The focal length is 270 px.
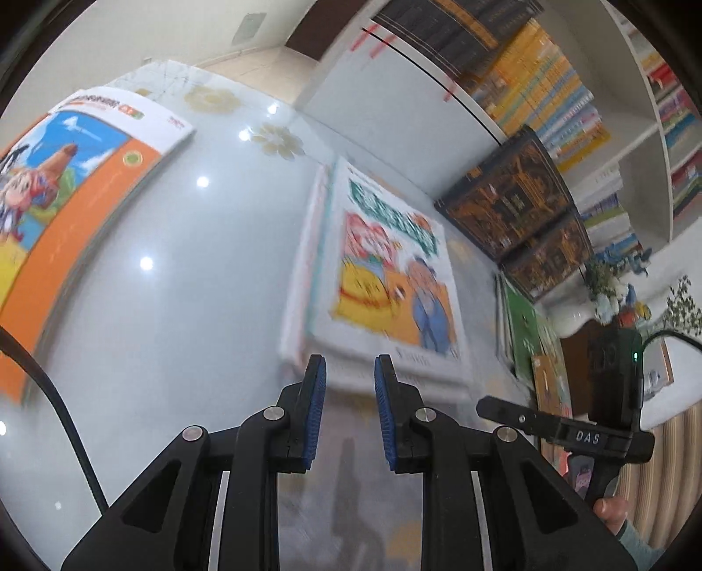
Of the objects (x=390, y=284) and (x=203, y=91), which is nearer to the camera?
(x=390, y=284)

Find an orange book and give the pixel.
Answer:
(66, 211)

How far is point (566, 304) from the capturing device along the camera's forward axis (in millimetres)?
606

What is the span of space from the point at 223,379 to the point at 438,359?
0.16m

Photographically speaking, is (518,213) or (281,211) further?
(518,213)

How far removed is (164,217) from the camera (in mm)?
158

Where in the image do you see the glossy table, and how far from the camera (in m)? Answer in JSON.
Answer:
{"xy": [184, 334], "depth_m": 0.136}

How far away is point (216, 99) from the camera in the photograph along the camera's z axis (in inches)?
9.84

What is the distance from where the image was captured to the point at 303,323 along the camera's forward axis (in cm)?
16.9

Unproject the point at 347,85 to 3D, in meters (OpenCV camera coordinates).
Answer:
(-0.001, -0.292, 0.301)

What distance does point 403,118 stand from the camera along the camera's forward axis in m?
0.34

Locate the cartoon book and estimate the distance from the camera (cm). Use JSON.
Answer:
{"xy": [391, 281], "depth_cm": 21.3}

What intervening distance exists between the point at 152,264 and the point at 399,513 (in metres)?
0.24

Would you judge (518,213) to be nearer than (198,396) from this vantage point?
No

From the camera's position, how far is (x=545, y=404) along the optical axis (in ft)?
1.15

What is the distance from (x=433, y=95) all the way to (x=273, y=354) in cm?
38.7

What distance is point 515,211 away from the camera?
1.340 ft

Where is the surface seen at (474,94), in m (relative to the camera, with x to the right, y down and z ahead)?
(0.204, -0.320, 0.317)

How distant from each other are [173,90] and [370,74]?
0.870ft

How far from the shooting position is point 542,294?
1.820ft
